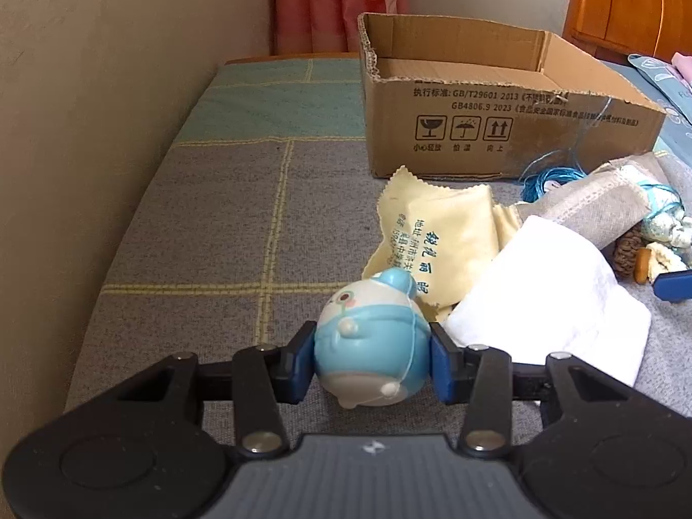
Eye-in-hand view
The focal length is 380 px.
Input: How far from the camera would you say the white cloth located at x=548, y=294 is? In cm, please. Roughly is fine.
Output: 18 centimetres
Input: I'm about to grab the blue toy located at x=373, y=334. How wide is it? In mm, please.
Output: 40 millimetres
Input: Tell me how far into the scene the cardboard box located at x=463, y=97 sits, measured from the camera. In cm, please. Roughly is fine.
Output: 22 centimetres
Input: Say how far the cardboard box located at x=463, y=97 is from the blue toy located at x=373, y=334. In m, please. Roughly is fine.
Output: 0.17 metres
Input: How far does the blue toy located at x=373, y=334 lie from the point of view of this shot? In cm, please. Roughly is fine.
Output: 12 centimetres
